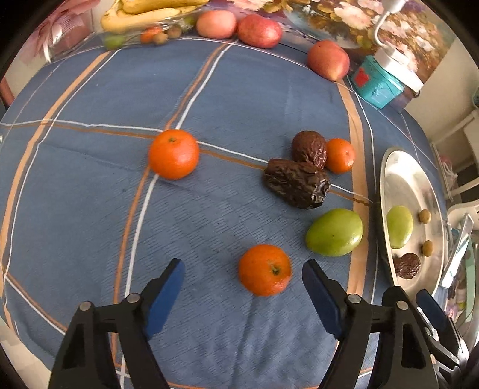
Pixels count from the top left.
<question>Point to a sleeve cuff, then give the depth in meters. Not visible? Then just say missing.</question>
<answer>missing</answer>
<question>Find the distance between the green fruit at (334, 232) and the camera. Not visible? Then just say missing.</question>
<answer>Roughly 0.124 m.</answer>
